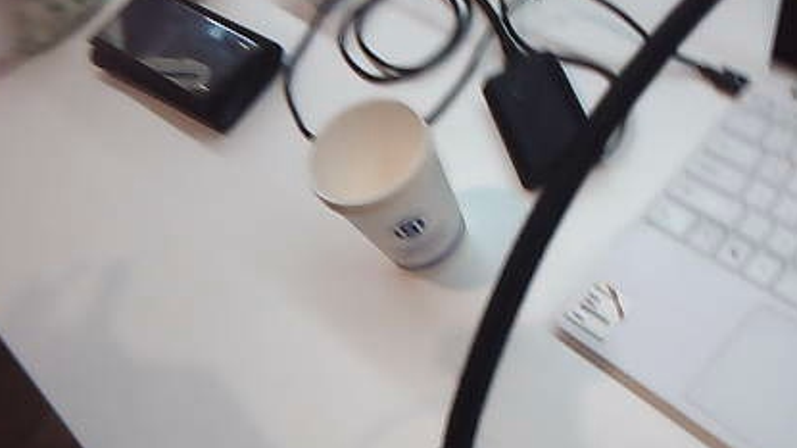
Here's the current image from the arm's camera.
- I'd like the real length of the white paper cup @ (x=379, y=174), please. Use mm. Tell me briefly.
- Measured end to end, the white paper cup @ (x=379, y=174) is approximately 102 mm.
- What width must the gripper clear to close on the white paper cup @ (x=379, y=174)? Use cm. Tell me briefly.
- The white paper cup @ (x=379, y=174) has a width of 6.4 cm.
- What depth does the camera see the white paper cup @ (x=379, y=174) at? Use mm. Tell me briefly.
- The distance between the lens and the white paper cup @ (x=379, y=174) is 501 mm.
